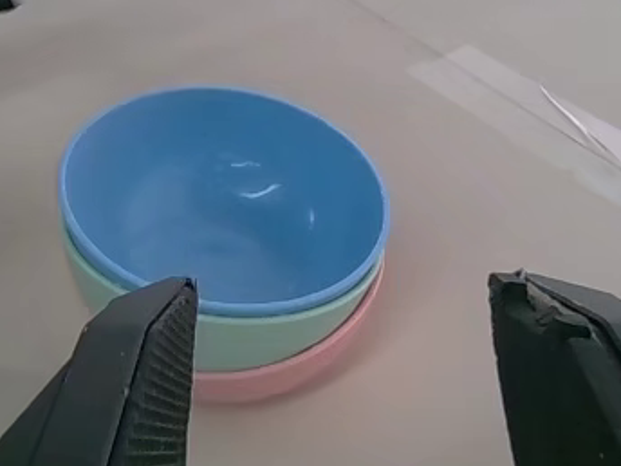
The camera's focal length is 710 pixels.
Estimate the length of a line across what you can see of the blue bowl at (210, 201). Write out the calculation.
Physical size ≈ 12.9 cm
Opposite edges: (60, 201), (387, 201)
Size in pixels = 387 - 60 = 327 px
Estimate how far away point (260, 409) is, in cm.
31.4
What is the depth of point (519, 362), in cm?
9.0
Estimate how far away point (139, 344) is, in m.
0.076
